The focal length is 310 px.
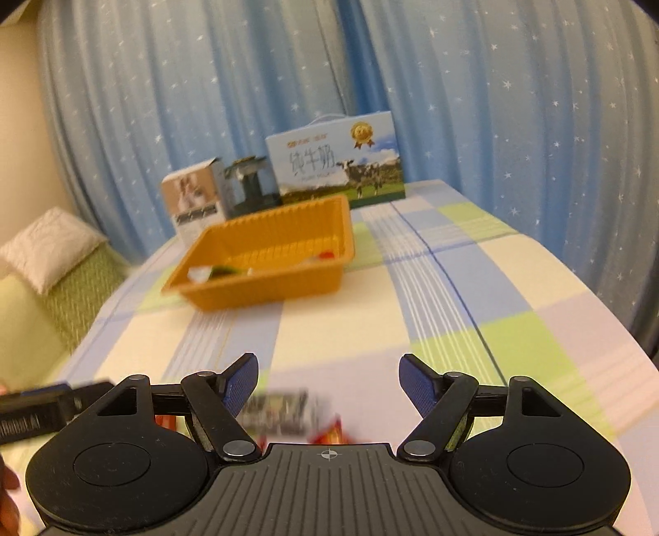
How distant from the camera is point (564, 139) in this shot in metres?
0.64

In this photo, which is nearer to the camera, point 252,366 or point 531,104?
point 252,366

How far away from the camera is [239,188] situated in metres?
0.66

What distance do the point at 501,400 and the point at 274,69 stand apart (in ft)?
3.38

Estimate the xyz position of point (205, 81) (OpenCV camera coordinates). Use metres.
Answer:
(-0.411, -0.675, 0.801)

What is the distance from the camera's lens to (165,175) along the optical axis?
1.03 m

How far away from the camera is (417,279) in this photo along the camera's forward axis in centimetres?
39.7

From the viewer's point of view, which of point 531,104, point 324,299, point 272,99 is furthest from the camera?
point 272,99

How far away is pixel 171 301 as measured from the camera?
1.625 ft

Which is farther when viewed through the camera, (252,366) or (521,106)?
(521,106)

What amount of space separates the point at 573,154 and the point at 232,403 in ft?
3.47

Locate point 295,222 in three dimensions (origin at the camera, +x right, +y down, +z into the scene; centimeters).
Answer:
(-6.0, -11.1, 53.5)

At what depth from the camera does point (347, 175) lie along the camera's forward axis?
0.64 m

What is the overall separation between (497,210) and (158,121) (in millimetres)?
1223

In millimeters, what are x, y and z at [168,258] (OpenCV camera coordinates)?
(-399, -66, 689)

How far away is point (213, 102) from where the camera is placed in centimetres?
84.2

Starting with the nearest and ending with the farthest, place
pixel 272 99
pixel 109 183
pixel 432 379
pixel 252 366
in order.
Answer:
pixel 432 379 → pixel 252 366 → pixel 272 99 → pixel 109 183

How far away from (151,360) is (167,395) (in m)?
0.35

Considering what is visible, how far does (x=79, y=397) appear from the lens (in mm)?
138

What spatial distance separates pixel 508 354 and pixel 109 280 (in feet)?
4.68

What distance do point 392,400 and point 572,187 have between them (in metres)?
0.95

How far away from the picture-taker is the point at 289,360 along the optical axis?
0.32m

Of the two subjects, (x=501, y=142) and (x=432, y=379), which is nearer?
(x=432, y=379)
